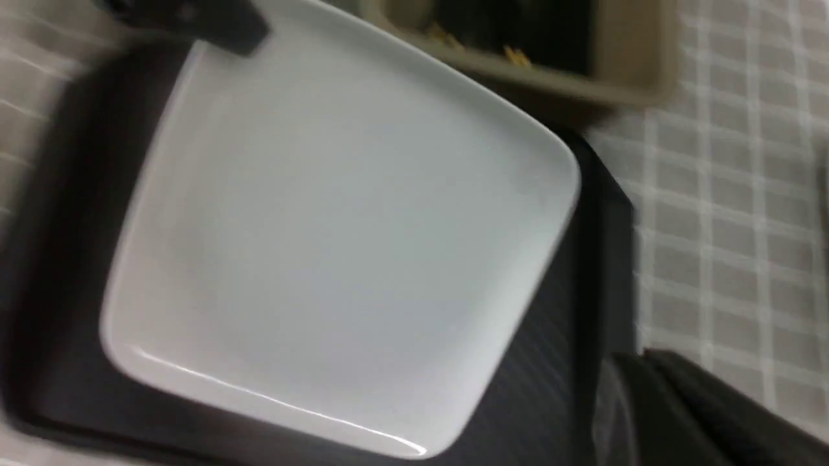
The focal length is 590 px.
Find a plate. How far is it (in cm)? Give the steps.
Pixel: (355, 195)
Edge pixels: (255, 418), (416, 50)
Size in pixels = √((416 - 255)² + (418 - 50)²) = 402 px
Actual size ≈ 24.0 cm
Depth = focal length × actual size / size in pixels = 590 × 24.0 / 402 = 35.2 cm
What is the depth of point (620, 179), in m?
0.497
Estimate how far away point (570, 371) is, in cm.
41.8
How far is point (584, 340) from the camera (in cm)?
42.0
